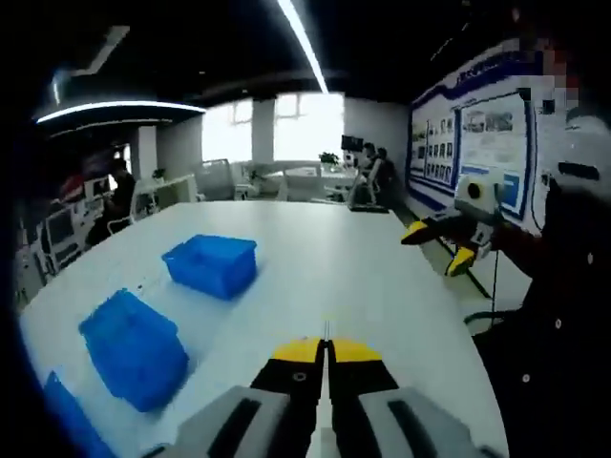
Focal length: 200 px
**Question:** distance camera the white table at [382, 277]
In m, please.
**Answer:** 0.37m.

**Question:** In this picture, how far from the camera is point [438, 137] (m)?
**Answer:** 2.22m.

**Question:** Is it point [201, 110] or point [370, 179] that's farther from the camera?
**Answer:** Point [201, 110].

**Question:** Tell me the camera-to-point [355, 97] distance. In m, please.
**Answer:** 3.60m.

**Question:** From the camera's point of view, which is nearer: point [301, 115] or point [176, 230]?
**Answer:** Point [176, 230].

